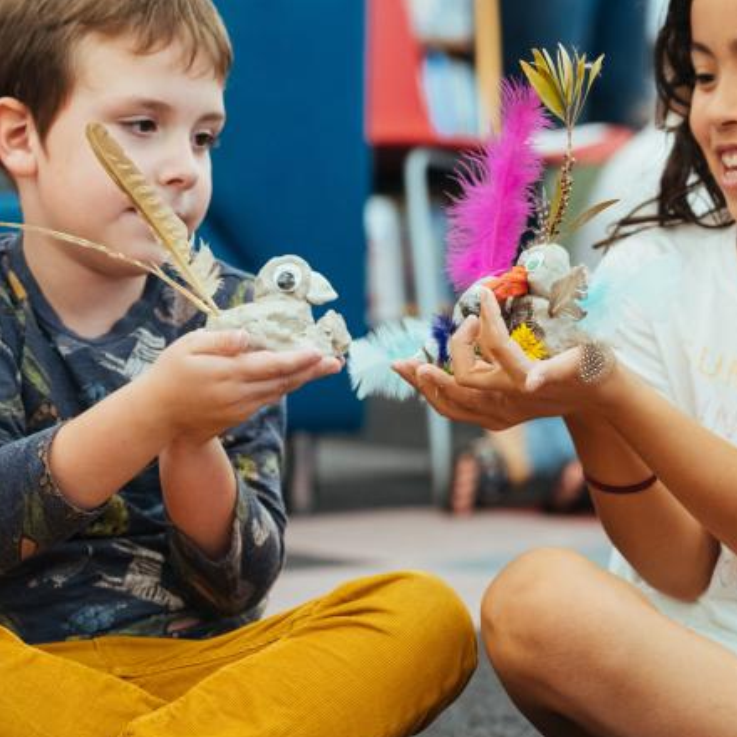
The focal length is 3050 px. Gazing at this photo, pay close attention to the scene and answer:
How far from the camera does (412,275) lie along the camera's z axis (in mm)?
8073

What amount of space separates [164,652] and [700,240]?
54 centimetres

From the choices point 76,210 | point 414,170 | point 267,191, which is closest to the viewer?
point 76,210

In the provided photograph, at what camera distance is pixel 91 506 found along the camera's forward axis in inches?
76.4

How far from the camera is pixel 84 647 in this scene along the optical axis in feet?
6.83

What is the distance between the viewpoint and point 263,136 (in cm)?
446

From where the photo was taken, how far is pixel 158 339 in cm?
221

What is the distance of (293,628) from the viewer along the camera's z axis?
207 centimetres

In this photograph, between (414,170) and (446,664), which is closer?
(446,664)

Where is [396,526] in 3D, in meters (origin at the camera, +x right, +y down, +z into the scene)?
(0.04, 0.25, 4.75)

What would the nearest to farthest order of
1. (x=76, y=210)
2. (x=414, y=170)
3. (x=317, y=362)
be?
(x=317, y=362) < (x=76, y=210) < (x=414, y=170)

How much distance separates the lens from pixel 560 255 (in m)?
1.88

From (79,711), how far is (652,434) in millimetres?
404

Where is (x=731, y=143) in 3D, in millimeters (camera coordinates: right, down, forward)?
(252, -157, 2124)

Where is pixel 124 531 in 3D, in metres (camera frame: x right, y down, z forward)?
(-0.17, 0.11, 2.14)

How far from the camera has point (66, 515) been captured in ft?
6.35

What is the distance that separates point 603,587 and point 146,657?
34cm

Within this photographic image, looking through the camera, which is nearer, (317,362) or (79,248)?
(317,362)

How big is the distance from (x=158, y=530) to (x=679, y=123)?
567 millimetres

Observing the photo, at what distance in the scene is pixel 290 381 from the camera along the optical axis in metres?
1.82

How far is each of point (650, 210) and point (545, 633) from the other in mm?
605

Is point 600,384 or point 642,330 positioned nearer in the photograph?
point 600,384

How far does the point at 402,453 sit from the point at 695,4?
4609 mm
